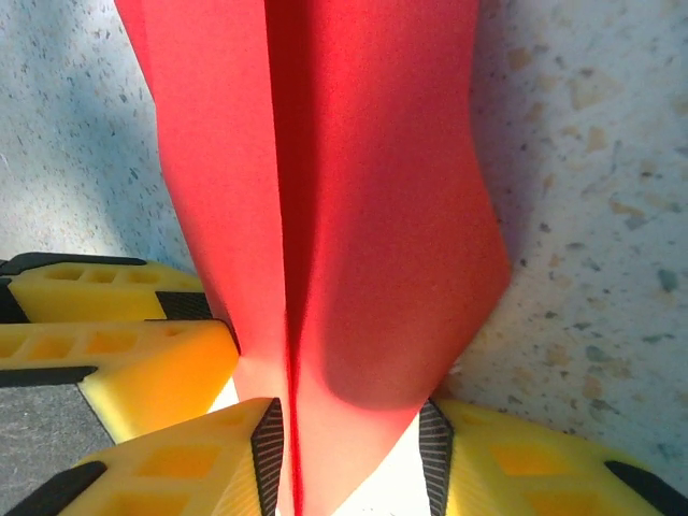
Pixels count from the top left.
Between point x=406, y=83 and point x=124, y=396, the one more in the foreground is point x=406, y=83.
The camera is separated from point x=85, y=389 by 8.8 cm.
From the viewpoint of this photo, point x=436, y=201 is 7.0 cm away.
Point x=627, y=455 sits 6.8 cm from the camera.
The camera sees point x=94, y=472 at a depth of 6.1 cm.
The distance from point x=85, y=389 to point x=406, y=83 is 8.7 cm.
